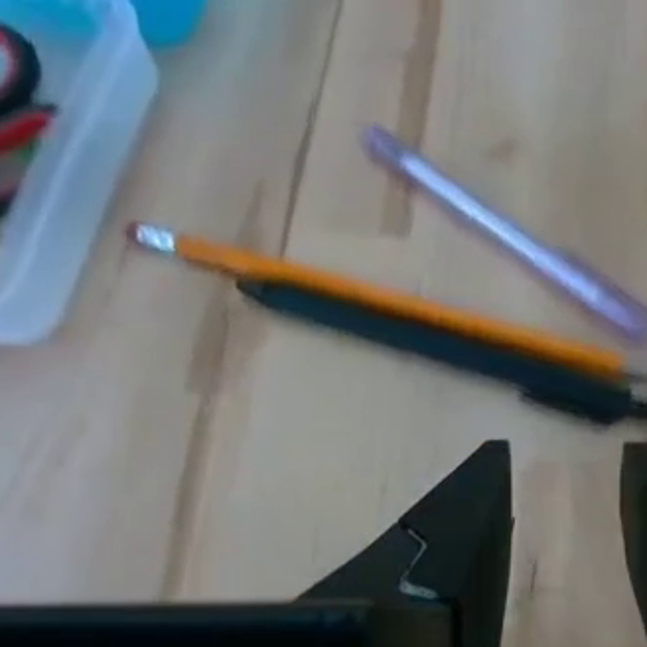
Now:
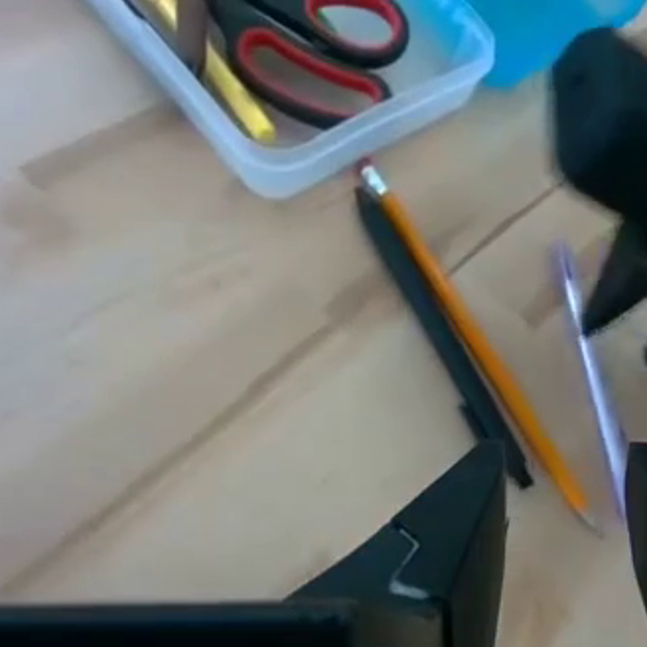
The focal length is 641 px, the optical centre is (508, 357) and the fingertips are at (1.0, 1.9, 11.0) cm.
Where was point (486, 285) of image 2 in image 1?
[327, 227]
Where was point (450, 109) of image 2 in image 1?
[150, 96]
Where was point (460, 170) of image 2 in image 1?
[213, 145]
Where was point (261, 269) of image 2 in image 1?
[95, 413]
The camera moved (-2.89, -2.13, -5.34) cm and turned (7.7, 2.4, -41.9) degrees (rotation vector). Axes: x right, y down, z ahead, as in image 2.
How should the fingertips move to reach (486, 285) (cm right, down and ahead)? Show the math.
Same point in image 1: (327, 227)
Lens distortion: small
Without the rotation = (327, 227) rotated by (-7.7, -2.4, 41.9) degrees = (407, 212)
Shift in x = 407 - 486 = -79 px
Pixels from centre = 407 - 508 = -101 px
Depth = (focal length · move right - pixels from centre · move ahead) / shift = (641 · (-2.89) - (-101) · (-5.34)) / (-79) = (-1852.49 - 539.34) / (-79) = -2391.83 / (-79) = 30.3 cm
Right of the camera = (x - centre x) · depth / focal length = (486 - 508) · 30.3 / 641 = -1.0 cm
Down from the camera = (y - centre y) · depth / focal length = (285 - 357) · 30.3 / 641 = -3.4 cm
From the fingertips = (right, down, depth) - fingertips = (-1.0, -3.4, 30.3) - (1.0, 1.9, 11.0) = (-2.0, -5.3, 19.3) cm
Between the fingers? no
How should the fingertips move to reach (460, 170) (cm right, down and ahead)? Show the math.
Same point in image 1: (213, 145)
Lens distortion: small
Without the rotation = (213, 145) rotated by (-7.7, -2.4, 41.9) degrees = (380, 84)
Shift in y = 84 - 170 = -86 px
Pixels from centre = 84 - 357 = -273 px
Depth = (focal length · move down - pixels from centre · move ahead) / shift = (641 · (-2.13) - (-273) · (-5.34)) / (-86) = (-1365.33 - 1457.82) / (-86) = -2823.15 / (-86) = 32.8 cm
Right of the camera = (x - centre x) · depth / focal length = (460 - 508) · 32.8 / 641 = -2.5 cm
Down from the camera = (y - centre y) · depth / focal length = (170 - 357) · 32.8 / 641 = -9.6 cm
From the fingertips = (right, down, depth) - fingertips = (-2.5, -9.6, 32.8) - (1.0, 1.9, 11.0) = (-3.5, -11.5, 21.8) cm
Between the fingers? no
